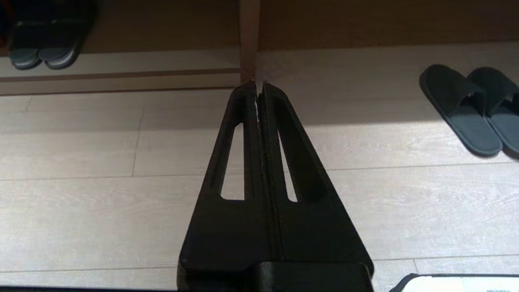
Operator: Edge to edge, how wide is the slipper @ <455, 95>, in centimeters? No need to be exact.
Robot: 12 centimeters
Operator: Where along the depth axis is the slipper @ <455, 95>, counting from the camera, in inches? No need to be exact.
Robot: Depth: 34 inches.
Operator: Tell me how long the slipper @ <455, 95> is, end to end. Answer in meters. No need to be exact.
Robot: It's about 0.26 meters long.
